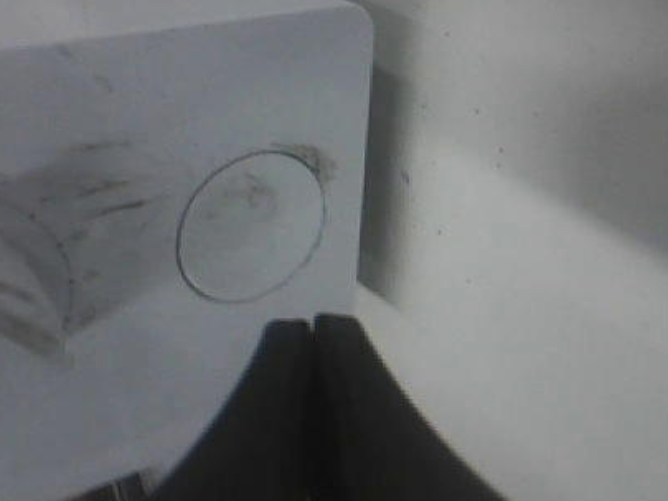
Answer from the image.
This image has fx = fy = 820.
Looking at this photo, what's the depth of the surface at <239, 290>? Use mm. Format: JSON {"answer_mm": 178}
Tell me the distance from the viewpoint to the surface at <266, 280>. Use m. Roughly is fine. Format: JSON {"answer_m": 0.18}
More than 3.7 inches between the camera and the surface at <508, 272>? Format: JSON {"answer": true}
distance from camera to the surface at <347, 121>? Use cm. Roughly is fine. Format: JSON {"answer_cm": 17}
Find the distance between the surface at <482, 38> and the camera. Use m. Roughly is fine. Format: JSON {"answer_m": 0.17}
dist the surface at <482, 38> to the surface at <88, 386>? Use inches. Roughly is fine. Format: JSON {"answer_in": 4}
